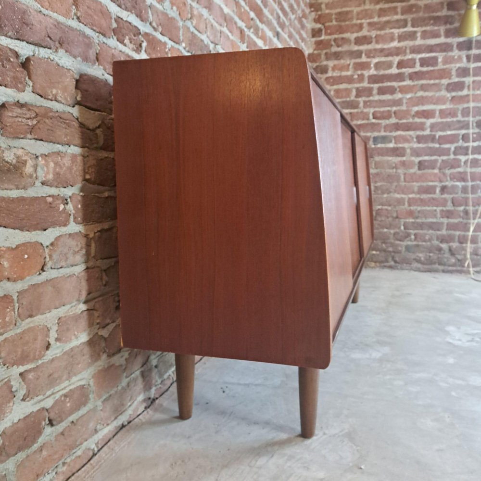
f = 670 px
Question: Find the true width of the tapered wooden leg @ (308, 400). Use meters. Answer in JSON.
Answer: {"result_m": 0.040}

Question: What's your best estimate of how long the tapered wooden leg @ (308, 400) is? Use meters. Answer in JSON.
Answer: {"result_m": 0.156}

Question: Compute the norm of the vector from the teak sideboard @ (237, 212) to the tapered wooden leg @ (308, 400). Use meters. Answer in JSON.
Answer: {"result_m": 0.454}

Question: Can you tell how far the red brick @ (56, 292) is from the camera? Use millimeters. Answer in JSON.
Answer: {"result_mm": 1350}

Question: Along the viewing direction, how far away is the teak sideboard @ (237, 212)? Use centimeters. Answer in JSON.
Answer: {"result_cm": 140.9}

